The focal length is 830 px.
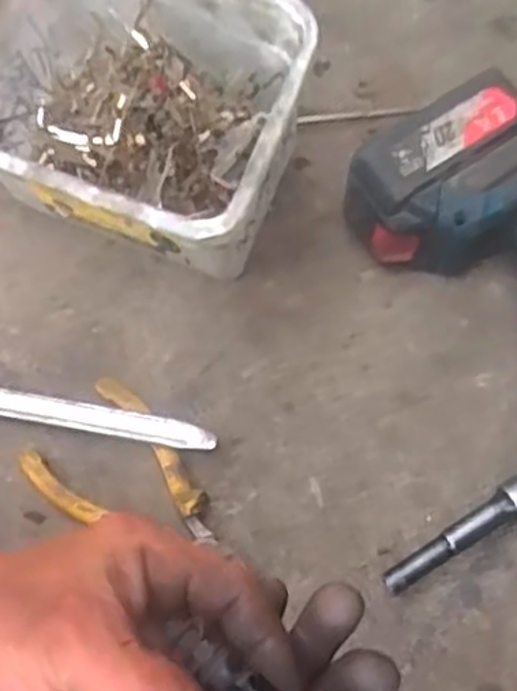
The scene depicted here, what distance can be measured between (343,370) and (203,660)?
0.954 feet

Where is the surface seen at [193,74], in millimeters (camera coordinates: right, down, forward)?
(-38, -155, 530)

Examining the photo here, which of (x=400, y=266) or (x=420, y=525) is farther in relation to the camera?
(x=400, y=266)

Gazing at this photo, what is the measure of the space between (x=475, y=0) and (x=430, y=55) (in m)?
0.063

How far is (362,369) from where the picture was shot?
52.7 cm

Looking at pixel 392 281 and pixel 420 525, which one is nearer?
pixel 420 525

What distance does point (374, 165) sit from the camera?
19.62 inches

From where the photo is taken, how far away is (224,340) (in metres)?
0.533

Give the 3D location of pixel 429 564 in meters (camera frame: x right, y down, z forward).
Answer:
(0.096, 0.124, 0.451)

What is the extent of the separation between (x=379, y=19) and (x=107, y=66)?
0.225 meters

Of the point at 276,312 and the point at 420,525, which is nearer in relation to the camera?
the point at 420,525

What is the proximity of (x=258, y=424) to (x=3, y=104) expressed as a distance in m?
0.248

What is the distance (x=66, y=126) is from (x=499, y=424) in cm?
31.3

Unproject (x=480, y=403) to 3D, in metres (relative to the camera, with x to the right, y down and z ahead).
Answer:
(0.139, 0.038, 0.515)

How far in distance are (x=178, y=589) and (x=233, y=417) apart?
24.7 cm

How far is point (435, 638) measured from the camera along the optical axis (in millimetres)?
458

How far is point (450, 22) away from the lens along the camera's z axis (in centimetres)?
63.7

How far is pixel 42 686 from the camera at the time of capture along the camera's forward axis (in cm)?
23.2

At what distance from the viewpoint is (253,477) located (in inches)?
19.48

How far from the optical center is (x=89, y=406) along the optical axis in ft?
1.650

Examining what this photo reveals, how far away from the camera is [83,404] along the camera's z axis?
504 millimetres
